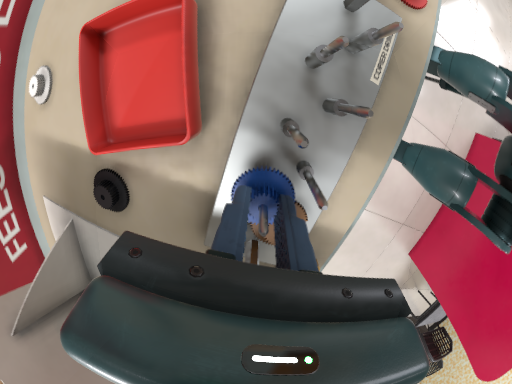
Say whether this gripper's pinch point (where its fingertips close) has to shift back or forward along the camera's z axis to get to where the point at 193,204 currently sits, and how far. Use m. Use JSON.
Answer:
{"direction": "forward", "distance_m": 0.052}

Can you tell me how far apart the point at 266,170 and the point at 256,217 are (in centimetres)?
3.5

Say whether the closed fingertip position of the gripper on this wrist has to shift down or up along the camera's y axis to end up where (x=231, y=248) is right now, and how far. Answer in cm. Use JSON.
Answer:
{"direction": "down", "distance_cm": 1.7}

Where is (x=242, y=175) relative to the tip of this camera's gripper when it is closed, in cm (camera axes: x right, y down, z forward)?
(-1.5, -1.9, -0.4)

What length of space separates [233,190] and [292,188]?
4.5 centimetres

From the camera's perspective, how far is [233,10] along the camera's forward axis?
0.401ft

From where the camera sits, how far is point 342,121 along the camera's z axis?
15.0cm

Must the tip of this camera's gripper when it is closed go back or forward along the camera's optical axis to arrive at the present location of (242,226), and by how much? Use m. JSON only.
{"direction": "back", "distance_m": 0.049}

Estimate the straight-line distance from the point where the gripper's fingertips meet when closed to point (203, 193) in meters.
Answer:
0.074

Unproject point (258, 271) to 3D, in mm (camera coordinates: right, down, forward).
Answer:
(1, 25, 62)

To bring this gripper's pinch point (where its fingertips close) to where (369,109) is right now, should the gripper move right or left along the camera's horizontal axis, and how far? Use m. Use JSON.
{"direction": "right", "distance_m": 0.051}

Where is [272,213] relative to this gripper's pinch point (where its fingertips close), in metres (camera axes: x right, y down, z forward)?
(0.007, 0.008, -0.008)

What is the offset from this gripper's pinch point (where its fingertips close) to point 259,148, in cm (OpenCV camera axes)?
(-0.2, -4.3, 1.1)

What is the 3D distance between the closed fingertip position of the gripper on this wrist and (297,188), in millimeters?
42

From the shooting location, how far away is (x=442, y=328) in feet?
3.163

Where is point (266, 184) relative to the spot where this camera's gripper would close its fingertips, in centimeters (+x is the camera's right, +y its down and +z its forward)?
(0.3, -1.3, -0.2)

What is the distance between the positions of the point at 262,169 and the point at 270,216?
0.034 meters

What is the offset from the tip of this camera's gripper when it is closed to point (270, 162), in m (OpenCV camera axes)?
(0.007, -0.032, 0.016)

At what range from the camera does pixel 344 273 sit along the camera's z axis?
4.322 feet

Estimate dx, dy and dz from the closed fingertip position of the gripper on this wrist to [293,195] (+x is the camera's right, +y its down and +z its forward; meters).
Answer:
(0.024, -0.005, 0.004)
